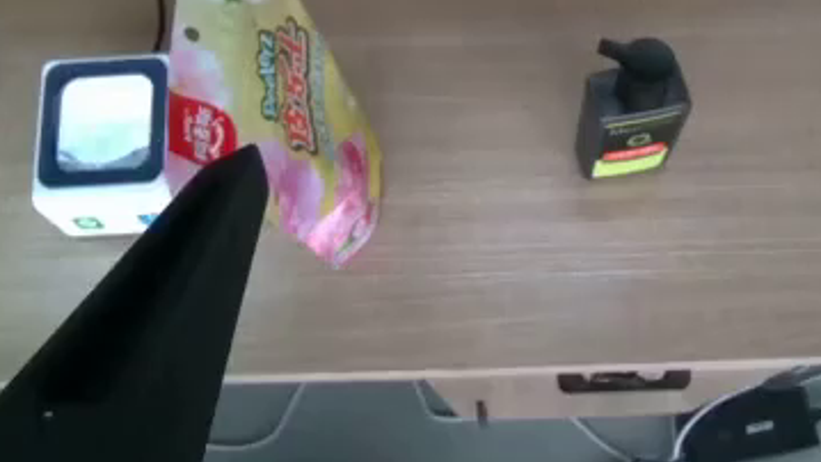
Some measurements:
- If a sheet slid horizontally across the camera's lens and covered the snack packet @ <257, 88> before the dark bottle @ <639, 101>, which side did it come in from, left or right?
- left
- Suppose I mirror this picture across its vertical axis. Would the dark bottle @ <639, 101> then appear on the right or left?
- left
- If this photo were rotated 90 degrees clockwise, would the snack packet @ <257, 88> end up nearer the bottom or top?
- top
